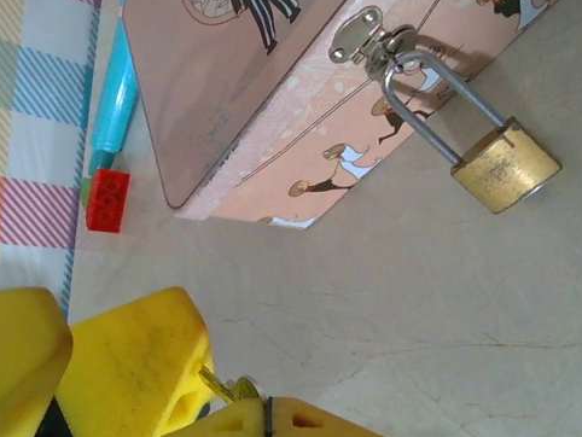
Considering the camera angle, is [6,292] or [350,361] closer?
[6,292]

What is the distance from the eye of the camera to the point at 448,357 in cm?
20.9

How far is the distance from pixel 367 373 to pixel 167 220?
0.240 metres

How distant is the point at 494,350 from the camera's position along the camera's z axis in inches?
7.70

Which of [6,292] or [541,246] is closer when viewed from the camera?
[6,292]

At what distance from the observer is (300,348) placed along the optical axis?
0.904ft

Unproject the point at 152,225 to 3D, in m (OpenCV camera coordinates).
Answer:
(-0.128, 0.006, 0.431)

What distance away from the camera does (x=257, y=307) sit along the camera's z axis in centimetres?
30.8

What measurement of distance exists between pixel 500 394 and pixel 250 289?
0.553ft

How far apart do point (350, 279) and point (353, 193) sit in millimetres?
46

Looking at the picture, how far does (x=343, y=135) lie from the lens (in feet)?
0.714

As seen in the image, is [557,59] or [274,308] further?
[274,308]

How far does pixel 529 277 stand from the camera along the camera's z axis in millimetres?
190

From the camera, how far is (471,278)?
0.679 feet

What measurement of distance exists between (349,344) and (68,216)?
536 millimetres

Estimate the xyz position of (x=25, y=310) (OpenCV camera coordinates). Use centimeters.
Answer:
(-4.5, 1.6, 7.7)

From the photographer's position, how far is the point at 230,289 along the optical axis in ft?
1.089
